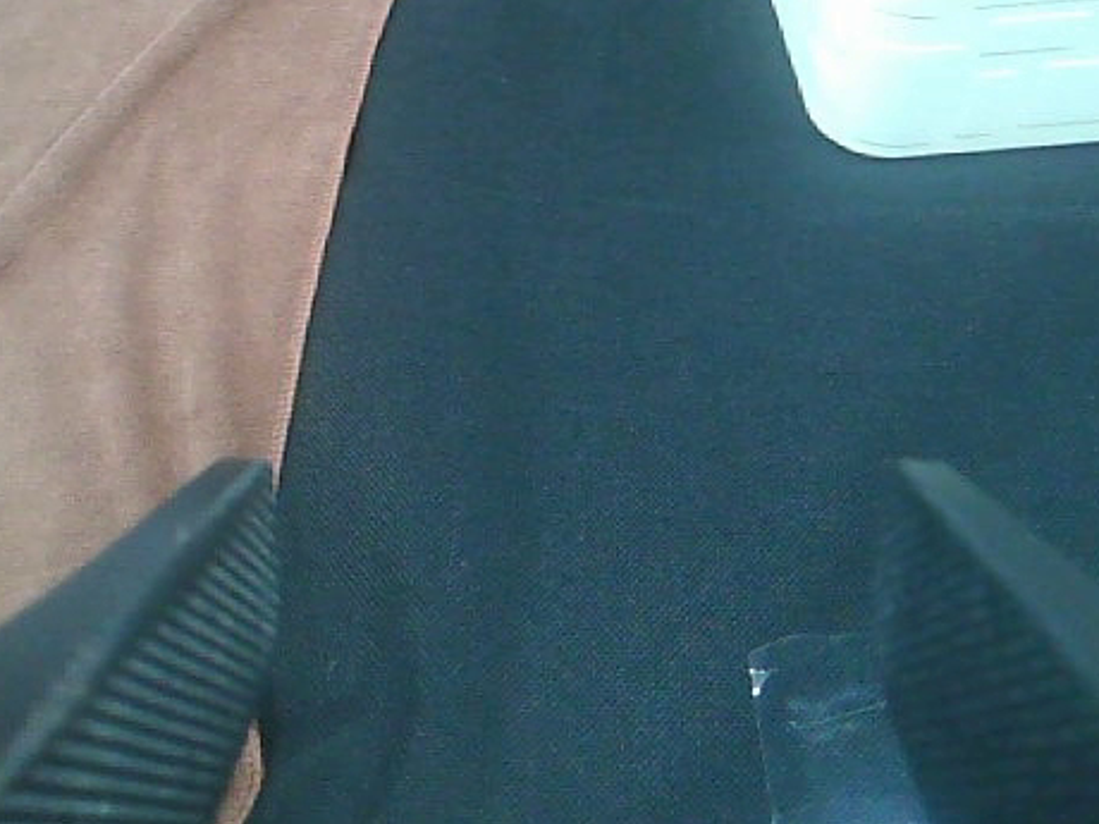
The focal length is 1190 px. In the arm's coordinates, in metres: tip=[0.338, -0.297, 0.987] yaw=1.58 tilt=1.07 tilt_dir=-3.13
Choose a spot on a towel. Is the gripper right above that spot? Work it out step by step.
Towel: at (80, 163)
Going straight down, the gripper lands: below the picture
Offset right in the picture ≈ -0.194 m
Offset up in the picture ≈ 0.290 m
Picture right, in the arm's axes = (cos(yaw), sin(yaw)) = (cos(1.58), sin(1.58)) = (-0.009, 1.000)
Picture up, in the arm's axes = (-sin(yaw), cos(yaw)) = (-1.000, -0.009)
Move = offset right * picture right + offset up * picture up = -0.194 * (-0.009, 1.000) + 0.290 * (-1.000, -0.009) = (-0.288, -0.197) m
New position = tip + move = (0.338, -0.297) + (-0.288, -0.197) = (0.050, -0.494) m
Distance to move = sqrt((-0.288)^2 + (-0.197)^2) = 0.349 m
Lined up (within 0.02 m)? 0.349 >= 0.02, so no
